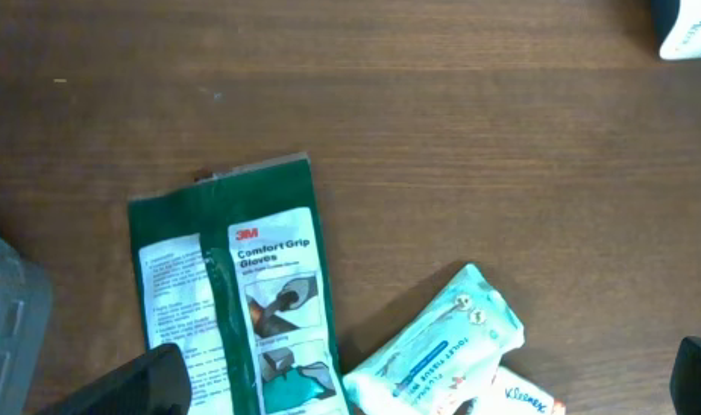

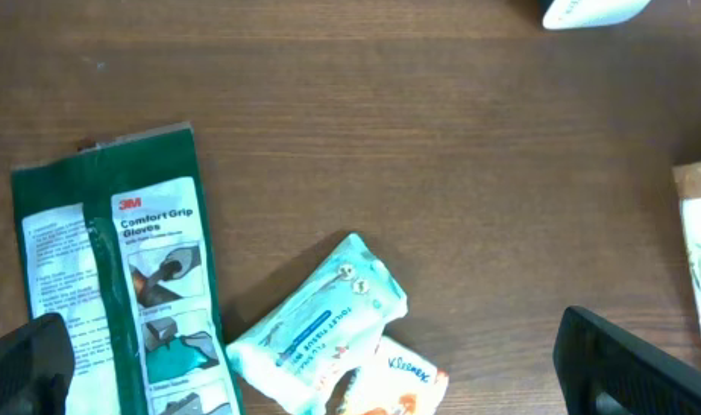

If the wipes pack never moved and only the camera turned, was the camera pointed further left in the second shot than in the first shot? No.
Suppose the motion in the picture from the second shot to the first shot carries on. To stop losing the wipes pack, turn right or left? Right.
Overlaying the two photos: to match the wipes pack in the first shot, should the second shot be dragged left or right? Right.
